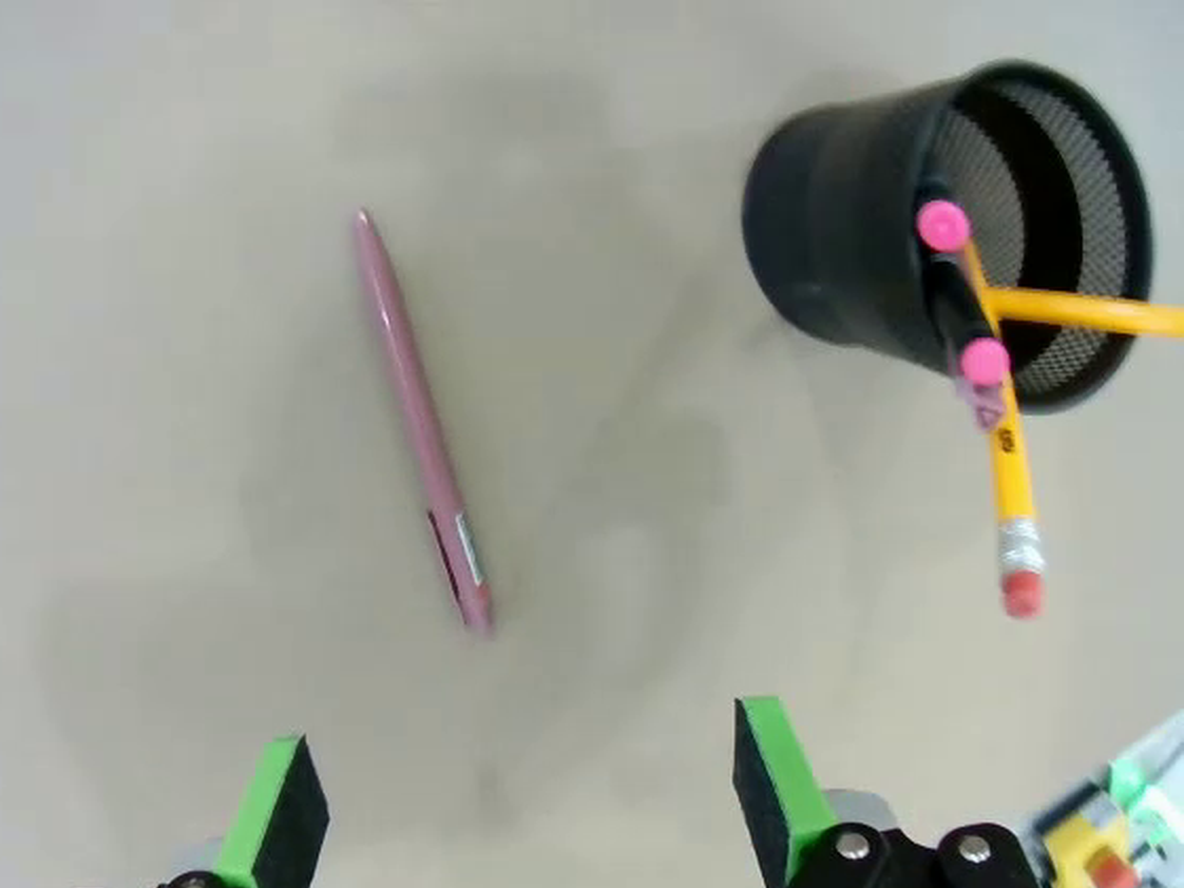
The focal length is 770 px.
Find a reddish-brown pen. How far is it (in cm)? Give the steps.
Location: (418, 422)
Edge pixels: (359, 212), (481, 631)
Apparent size = sqrt((481 - 359)^2 + (631 - 212)^2) = 436 px
Actual size ≈ 14.4 cm
Depth = focal length * actual size / apparent size = 770 * 14.4 / 436 = 25.4 cm
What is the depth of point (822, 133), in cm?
18.0
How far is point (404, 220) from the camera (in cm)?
21.9
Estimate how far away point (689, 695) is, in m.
0.284
